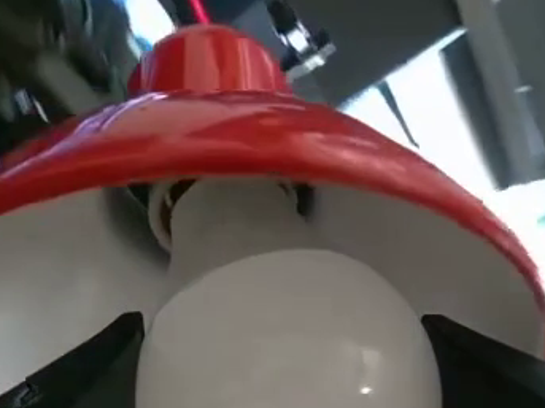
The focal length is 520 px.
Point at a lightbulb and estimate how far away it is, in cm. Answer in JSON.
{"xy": [289, 384], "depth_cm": 8.5}
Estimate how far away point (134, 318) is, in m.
0.104
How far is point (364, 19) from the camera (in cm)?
307.2
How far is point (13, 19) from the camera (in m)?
0.399
